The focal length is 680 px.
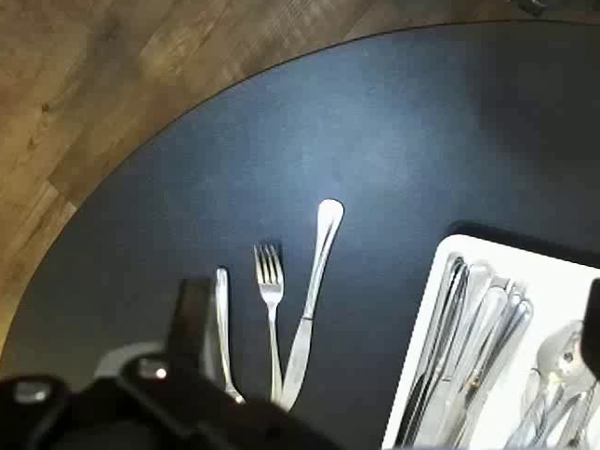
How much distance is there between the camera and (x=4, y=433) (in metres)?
0.096

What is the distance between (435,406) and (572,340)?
134 mm

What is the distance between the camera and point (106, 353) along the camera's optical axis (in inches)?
27.90

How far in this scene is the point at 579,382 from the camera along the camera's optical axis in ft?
1.976

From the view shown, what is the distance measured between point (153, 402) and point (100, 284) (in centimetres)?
62.0

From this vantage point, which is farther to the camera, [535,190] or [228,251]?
[228,251]

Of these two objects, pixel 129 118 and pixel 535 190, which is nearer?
pixel 535 190

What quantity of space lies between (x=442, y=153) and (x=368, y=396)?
242mm

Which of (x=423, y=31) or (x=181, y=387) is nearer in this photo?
(x=181, y=387)

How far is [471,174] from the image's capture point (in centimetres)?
60.4

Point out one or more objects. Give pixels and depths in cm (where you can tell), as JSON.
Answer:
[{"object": "fork", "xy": [271, 287], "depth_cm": 65.9}, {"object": "spoon", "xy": [224, 315]}]

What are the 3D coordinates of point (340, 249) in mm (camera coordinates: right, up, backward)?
(37, -23, -639)

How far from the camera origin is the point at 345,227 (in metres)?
0.635

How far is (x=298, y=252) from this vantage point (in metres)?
0.648

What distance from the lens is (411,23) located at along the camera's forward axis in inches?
57.08

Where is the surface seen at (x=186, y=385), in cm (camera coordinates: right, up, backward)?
(-1.9, -2.6, -11.0)

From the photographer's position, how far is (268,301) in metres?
0.662

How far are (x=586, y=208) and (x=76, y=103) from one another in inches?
53.11
